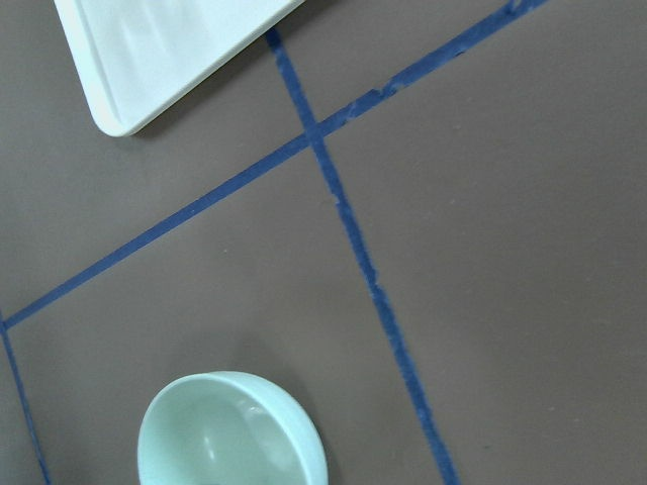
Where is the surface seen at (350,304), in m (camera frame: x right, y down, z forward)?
(0.016, 0.041, 0.298)

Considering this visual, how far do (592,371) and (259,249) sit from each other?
0.697 ft

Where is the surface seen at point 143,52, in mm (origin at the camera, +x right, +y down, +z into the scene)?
(-142, -147, 364)

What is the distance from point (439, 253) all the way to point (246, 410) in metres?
0.17

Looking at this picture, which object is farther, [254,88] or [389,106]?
[254,88]

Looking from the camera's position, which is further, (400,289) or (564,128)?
(400,289)

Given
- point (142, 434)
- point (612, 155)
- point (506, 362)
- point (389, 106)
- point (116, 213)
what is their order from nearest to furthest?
point (612, 155), point (506, 362), point (389, 106), point (142, 434), point (116, 213)

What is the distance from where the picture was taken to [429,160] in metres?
0.27

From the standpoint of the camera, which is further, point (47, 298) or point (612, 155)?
point (47, 298)

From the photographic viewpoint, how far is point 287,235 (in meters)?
0.32

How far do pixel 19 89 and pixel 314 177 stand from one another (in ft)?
1.08

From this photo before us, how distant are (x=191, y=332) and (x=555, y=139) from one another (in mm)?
280

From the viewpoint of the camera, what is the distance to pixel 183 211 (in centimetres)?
35.7

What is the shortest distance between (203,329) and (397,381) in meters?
0.15

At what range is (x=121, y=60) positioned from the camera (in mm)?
375

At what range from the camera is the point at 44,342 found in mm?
445

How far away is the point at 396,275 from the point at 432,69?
12.1 centimetres

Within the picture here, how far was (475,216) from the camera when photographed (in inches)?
10.26

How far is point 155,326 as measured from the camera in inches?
14.86

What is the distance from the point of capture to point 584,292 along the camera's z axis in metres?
0.24

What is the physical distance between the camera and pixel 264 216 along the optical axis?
324 mm

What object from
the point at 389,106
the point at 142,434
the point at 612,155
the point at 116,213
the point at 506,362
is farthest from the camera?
the point at 116,213

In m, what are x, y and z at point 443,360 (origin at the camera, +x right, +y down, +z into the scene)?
(0.069, 0.070, 0.273)
